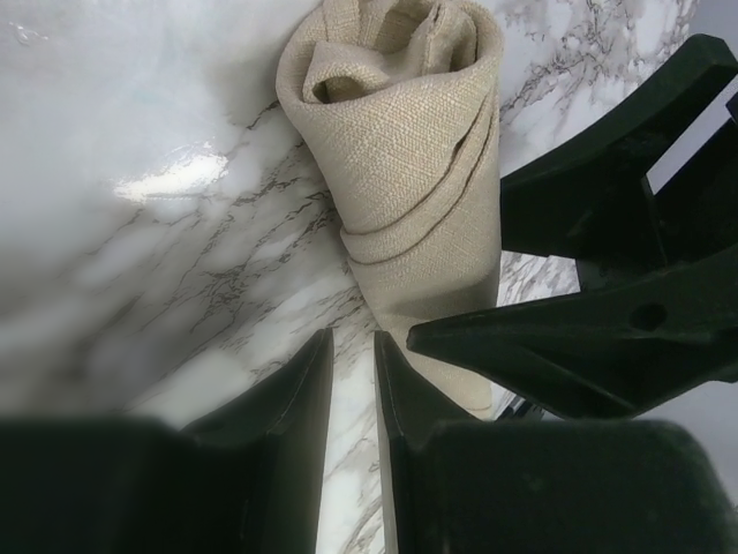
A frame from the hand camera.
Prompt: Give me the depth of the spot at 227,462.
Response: 4.4 cm.

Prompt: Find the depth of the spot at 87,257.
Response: 10.8 cm.

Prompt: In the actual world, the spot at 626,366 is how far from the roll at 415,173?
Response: 9.9 cm.

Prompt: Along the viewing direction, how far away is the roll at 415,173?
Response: 12.3 cm.

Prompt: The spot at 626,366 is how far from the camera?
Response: 15.2 cm.

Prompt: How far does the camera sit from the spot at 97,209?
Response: 10.5 cm.

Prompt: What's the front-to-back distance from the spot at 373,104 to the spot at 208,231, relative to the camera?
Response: 2.2 cm.

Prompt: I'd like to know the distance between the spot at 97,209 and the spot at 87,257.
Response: 1.2 cm.

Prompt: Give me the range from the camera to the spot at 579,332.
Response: 13.5 cm.

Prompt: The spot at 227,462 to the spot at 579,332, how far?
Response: 11.8 cm.

